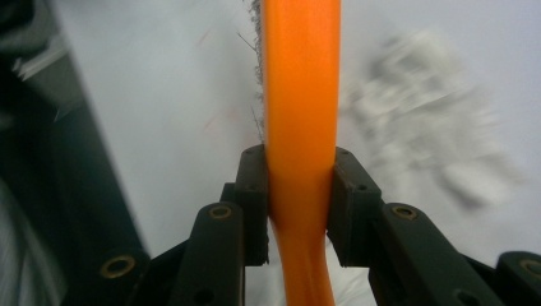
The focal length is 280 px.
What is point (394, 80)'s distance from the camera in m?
0.207

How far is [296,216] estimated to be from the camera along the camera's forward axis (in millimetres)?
90

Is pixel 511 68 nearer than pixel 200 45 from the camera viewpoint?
Yes

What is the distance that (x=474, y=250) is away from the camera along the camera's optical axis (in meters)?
0.176

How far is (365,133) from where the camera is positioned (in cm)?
20.3

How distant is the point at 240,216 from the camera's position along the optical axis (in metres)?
0.070

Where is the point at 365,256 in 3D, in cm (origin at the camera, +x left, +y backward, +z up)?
(-2.7, -7.8, -3.0)

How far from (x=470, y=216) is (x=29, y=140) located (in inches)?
16.96

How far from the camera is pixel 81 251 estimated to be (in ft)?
0.914

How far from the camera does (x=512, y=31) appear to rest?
0.199m

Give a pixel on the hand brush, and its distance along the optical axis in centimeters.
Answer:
(303,96), 8.1 centimeters

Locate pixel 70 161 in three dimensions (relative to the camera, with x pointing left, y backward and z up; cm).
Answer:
(21.7, -30.0, -0.9)

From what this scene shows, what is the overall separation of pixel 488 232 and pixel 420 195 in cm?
4.6

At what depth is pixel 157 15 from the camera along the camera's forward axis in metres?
0.256

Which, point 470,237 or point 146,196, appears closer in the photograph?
point 470,237

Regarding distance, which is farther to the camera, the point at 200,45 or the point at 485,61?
the point at 200,45

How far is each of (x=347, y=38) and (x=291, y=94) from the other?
0.168 metres
